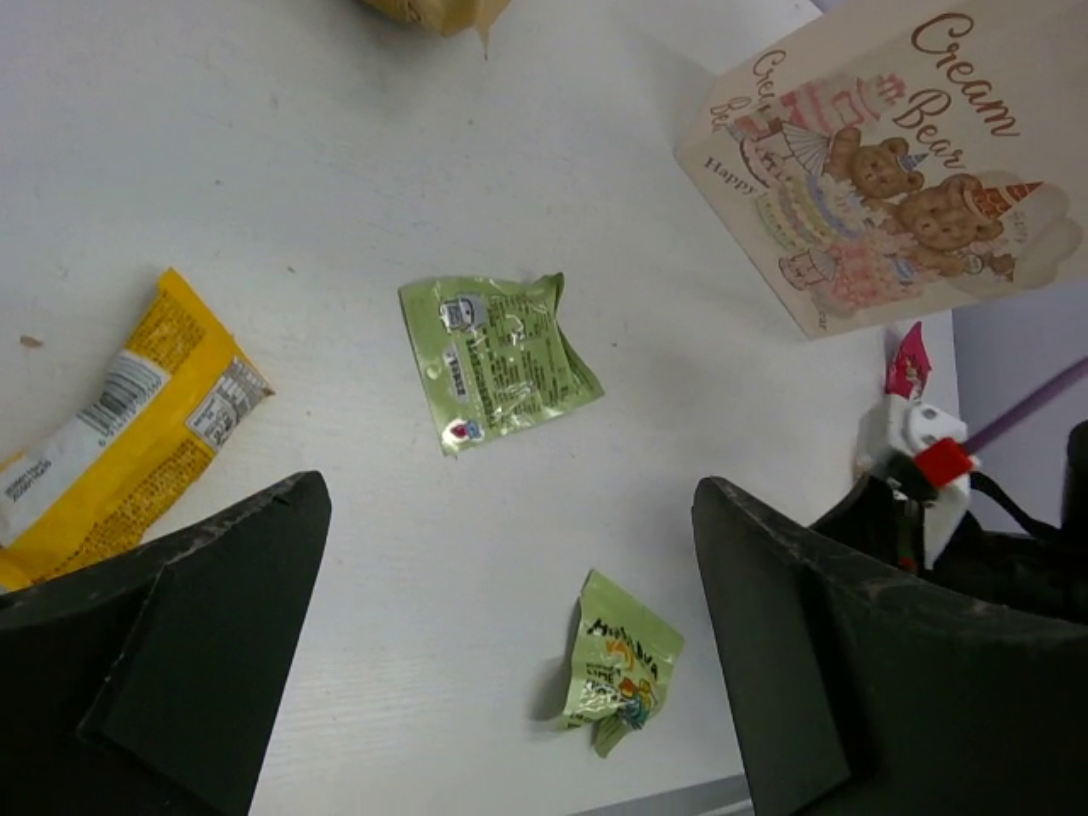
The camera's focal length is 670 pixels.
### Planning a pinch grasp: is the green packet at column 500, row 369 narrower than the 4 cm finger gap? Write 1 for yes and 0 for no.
0

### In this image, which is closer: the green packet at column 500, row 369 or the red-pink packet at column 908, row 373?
the green packet

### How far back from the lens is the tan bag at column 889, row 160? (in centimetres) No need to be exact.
42 cm

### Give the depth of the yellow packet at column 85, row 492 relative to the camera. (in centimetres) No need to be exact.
23 cm

